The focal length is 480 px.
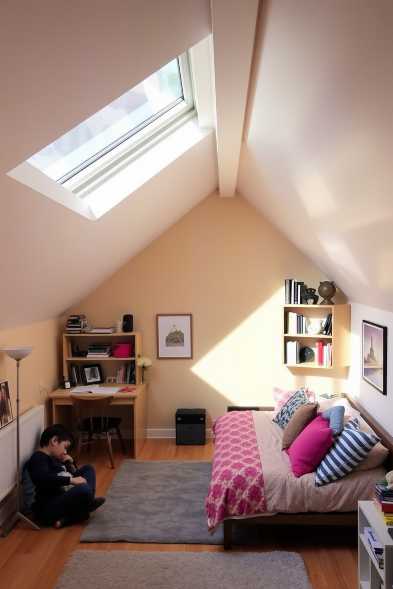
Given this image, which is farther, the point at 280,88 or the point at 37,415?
the point at 37,415

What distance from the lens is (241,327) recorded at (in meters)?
5.87

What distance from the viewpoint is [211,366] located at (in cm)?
591

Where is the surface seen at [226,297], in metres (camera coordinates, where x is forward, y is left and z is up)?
(5.88, -0.37, -0.04)

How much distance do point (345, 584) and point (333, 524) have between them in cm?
46

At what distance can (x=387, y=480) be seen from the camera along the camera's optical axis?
2816 millimetres

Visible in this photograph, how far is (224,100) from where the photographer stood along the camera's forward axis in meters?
2.94

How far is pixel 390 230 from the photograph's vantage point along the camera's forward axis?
2.48 meters

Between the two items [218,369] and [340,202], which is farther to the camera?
[218,369]

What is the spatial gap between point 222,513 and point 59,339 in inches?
122

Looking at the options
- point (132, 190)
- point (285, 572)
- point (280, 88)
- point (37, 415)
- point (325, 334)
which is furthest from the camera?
point (325, 334)

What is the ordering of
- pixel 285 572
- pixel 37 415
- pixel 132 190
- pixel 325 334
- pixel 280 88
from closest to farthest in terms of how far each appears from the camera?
pixel 280 88
pixel 285 572
pixel 132 190
pixel 37 415
pixel 325 334

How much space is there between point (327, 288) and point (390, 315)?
1.61 m

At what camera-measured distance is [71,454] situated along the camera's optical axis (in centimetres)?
543

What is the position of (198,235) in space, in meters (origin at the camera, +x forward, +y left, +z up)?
(5.90, -0.02, 0.72)

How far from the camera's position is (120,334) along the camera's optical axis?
18.4ft

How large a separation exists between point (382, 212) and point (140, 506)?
3.12 meters

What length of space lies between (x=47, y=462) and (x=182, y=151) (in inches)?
111

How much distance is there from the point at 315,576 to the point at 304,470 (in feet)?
2.24

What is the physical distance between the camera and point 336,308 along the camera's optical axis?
5.31 metres

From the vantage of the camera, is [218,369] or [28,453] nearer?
[28,453]

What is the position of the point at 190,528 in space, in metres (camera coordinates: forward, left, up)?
(3.71, 0.05, -1.80)

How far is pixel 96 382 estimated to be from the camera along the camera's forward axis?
5.76 m
